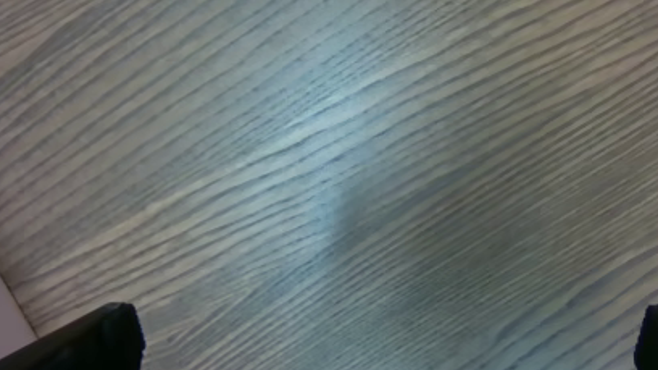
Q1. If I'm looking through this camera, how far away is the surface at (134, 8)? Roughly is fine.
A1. 31 centimeters from the camera.

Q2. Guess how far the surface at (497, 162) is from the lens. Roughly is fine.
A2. That's 30 centimeters.

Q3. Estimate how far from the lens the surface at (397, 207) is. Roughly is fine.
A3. 31 centimeters from the camera.

